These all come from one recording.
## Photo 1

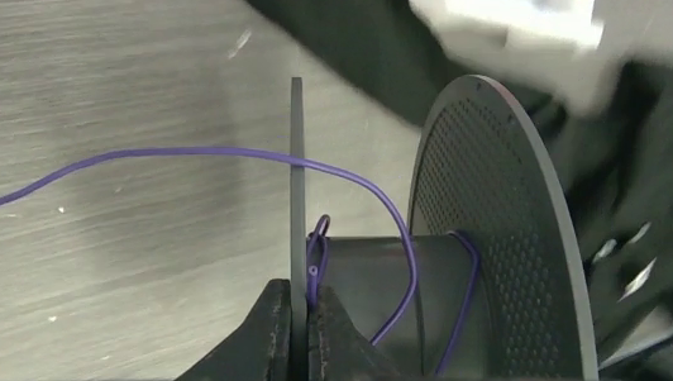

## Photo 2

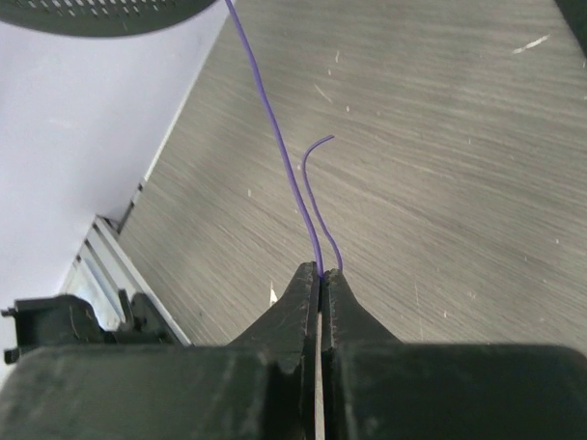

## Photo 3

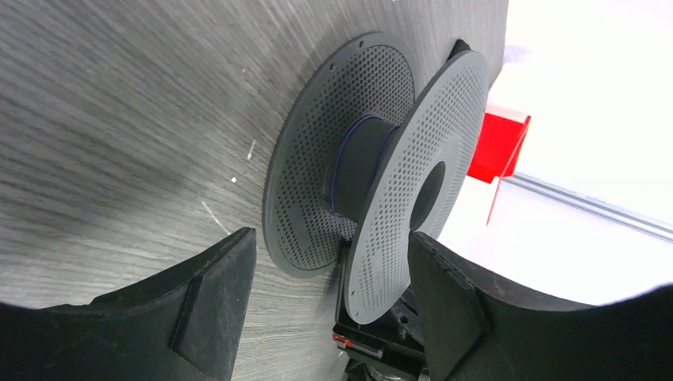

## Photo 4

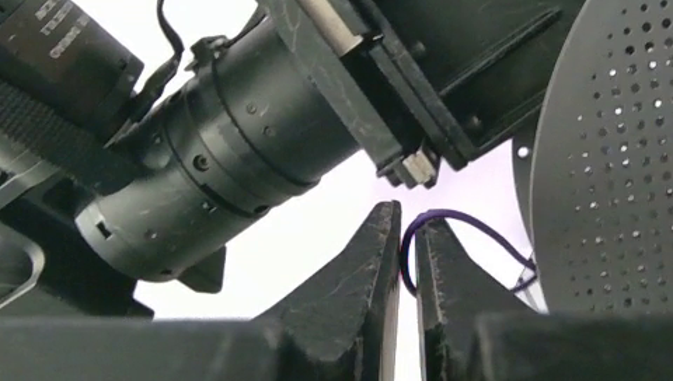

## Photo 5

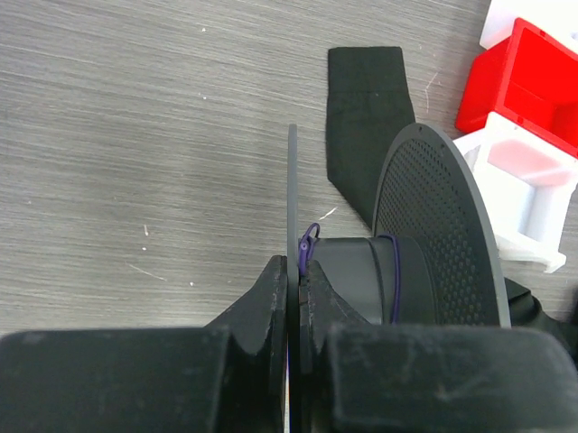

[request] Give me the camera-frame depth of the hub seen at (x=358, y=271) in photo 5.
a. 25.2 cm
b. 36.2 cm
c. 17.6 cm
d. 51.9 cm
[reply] c
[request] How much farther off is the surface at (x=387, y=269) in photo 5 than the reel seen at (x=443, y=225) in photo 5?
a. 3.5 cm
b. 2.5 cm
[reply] b
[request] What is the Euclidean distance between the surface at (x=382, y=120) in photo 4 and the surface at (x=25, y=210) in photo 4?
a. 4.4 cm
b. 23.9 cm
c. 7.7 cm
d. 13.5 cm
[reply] d
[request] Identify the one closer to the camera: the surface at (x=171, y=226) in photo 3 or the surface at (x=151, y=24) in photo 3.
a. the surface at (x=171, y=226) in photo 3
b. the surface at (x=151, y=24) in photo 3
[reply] b
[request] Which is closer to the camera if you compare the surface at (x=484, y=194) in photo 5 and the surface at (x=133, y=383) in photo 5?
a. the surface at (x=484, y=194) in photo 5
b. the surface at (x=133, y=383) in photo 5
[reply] b
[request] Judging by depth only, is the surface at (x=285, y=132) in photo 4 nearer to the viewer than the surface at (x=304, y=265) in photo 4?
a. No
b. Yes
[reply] b
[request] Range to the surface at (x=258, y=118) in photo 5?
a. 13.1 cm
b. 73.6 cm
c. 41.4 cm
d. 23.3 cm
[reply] c
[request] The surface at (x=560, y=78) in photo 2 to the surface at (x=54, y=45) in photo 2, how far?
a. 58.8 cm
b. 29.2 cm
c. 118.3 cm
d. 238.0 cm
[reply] a
